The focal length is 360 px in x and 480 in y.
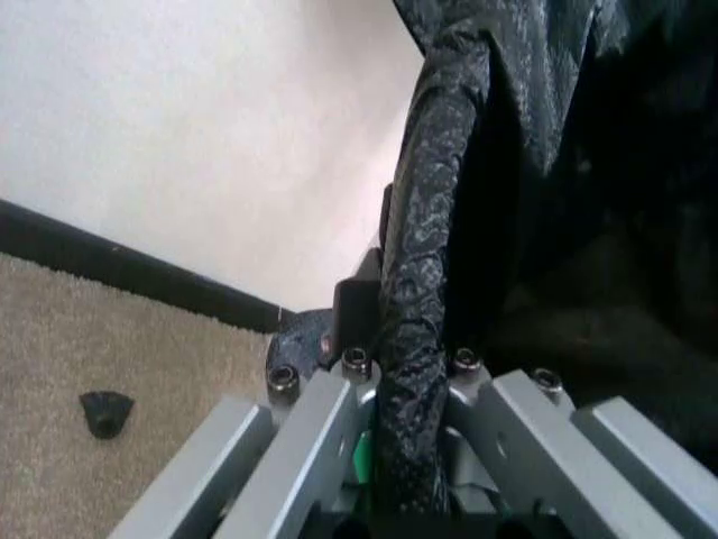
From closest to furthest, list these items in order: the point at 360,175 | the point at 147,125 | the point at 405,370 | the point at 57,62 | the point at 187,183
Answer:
the point at 405,370, the point at 57,62, the point at 147,125, the point at 187,183, the point at 360,175

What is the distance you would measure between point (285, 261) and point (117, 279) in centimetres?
20.4

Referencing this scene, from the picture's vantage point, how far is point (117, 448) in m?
0.373

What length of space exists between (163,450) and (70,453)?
86 mm

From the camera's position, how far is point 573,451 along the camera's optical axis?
2.60 inches

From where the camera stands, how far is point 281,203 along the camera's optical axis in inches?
17.41

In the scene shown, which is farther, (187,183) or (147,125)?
(187,183)

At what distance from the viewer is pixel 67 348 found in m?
0.378

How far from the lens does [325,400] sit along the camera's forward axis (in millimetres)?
80

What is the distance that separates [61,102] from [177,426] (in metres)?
0.277

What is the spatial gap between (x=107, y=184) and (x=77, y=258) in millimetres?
90

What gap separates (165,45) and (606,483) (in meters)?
0.355

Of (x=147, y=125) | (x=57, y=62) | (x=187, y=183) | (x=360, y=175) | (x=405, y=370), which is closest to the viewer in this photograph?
(x=405, y=370)

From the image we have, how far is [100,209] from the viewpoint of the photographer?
1.232ft

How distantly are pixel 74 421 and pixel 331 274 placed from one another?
0.332 meters

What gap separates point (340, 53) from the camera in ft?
1.138

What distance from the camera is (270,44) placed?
322mm

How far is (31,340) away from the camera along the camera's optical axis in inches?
14.10

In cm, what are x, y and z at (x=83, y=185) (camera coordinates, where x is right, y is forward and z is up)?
(-26.9, 35.5, 6.4)

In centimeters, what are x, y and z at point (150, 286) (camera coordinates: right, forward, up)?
(-26.1, 45.8, -1.4)

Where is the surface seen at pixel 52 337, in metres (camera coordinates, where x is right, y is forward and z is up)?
(-0.315, 0.372, -0.050)

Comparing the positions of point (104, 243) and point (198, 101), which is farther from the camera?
point (104, 243)
